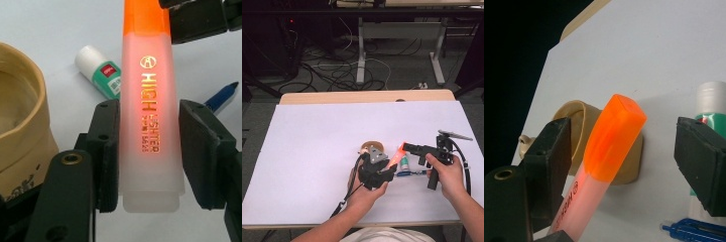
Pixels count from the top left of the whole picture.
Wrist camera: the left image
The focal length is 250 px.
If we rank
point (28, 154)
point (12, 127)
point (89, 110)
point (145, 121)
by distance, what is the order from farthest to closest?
point (89, 110) → point (12, 127) → point (28, 154) → point (145, 121)

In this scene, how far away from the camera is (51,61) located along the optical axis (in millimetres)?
235

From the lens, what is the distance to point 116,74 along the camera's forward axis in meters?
0.201

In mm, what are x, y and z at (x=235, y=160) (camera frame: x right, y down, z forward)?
(33, 11, 71)

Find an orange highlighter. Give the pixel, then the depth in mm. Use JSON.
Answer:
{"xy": [150, 67], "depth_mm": 98}

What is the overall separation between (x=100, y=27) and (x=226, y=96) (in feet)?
0.500

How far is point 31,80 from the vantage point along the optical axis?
12.8cm

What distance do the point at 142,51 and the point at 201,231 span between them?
5.04 inches

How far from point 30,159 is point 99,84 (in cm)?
9.9

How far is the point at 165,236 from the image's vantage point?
0.523 feet

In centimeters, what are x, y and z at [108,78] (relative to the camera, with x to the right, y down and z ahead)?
(-1.0, -3.4, 20.1)

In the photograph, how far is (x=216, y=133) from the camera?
77mm

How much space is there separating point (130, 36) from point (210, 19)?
75mm

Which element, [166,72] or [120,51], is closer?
[166,72]

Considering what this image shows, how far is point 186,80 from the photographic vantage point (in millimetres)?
246

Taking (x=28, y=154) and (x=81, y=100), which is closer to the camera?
(x=28, y=154)

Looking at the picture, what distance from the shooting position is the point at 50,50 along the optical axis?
0.243m

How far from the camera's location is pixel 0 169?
0.109 meters
